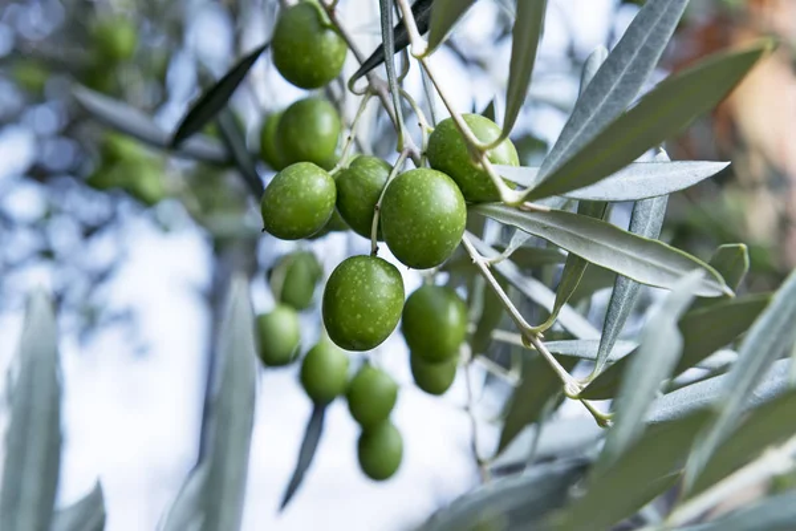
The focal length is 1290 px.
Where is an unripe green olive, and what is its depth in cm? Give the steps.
Position in the image: (423, 218)
Opposite edges: (422, 268), (423, 169)
Size in the image = √((423 − 422)² + (268 − 169)²) = 99 px
True size ≈ 2.1 cm
Distance = focal length × true size ÷ size in the image = 1290 × 2.1 ÷ 99 = 27.4 cm
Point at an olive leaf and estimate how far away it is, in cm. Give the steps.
Position in the image: (610, 247)
Opposite edges: (470, 207), (730, 292)
Size in the image = √((730 − 470)² + (292 − 207)²) = 274 px
True size ≈ 5.5 cm
Distance = focal length × true size ÷ size in the image = 1290 × 5.5 ÷ 274 = 25.9 cm
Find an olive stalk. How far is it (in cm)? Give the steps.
Position in the image: (381, 198)
Opposite edges: (370, 254), (403, 149)
Size in the image = √((403 − 370)² + (254 − 149)²) = 110 px
True size ≈ 2.4 cm
Distance = focal length × true size ÷ size in the image = 1290 × 2.4 ÷ 110 = 28.1 cm
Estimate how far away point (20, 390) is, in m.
0.25
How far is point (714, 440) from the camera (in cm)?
20.5
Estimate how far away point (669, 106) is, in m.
0.23
